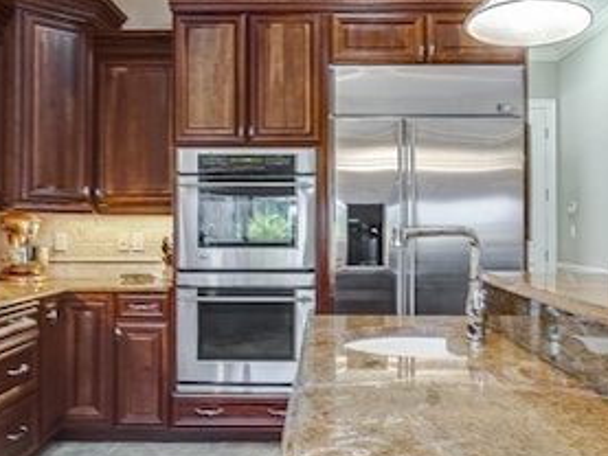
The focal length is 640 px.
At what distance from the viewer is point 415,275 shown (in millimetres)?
3532

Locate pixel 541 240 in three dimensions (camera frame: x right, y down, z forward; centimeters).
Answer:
(243, 12, 646)

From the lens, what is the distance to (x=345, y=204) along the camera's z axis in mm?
3548

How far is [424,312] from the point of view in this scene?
3.54 meters

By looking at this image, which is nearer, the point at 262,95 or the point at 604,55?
the point at 262,95

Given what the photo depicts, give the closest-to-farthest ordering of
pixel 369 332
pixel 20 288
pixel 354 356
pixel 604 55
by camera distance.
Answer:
1. pixel 354 356
2. pixel 369 332
3. pixel 20 288
4. pixel 604 55

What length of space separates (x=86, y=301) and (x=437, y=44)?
2438 mm

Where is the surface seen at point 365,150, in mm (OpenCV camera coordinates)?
(346, -438, 3540)

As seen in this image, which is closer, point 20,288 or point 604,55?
point 20,288

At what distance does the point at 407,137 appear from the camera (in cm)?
352

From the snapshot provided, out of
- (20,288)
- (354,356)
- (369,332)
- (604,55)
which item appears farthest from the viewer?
(604,55)

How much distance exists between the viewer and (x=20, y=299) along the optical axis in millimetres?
3009

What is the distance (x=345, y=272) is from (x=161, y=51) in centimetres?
176

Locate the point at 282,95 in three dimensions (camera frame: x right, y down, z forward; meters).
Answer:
(-0.12, -0.76, 3.61)

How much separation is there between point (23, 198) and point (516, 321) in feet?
9.24

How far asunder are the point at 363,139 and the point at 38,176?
1837mm

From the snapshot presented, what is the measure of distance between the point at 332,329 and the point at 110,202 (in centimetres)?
233

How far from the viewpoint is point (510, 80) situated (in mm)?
3537

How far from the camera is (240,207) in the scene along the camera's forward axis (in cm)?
357

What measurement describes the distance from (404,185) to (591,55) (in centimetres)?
318

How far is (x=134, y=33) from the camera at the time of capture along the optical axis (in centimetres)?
387

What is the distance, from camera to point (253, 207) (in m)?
3.57
